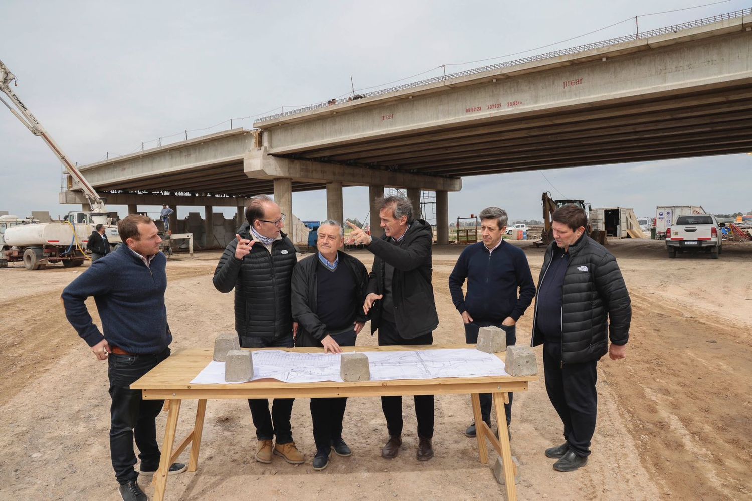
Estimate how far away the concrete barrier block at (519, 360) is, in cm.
287.1
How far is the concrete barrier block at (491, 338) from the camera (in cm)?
347.5
